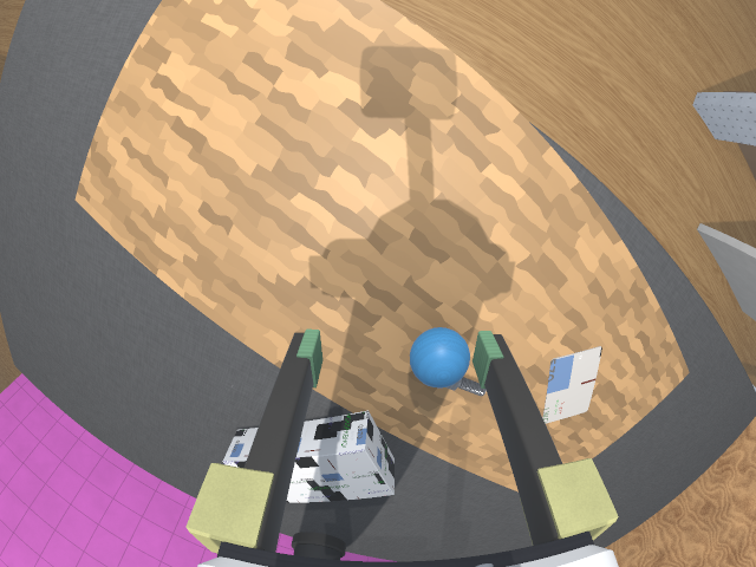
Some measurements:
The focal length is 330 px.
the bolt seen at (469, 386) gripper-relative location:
Right 6.1 centimeters, down 7.8 centimeters, forward 4.9 centimeters
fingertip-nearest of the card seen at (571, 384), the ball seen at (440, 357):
The ball
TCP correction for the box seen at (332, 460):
Left 4.9 centimeters, down 13.3 centimeters
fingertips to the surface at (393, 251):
7.2 centimeters
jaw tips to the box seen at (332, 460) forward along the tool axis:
1.6 centimeters
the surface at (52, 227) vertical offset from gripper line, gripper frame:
Up 6.2 centimeters
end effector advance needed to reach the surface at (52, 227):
7.6 centimeters
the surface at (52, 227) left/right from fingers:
Left 34.8 centimeters
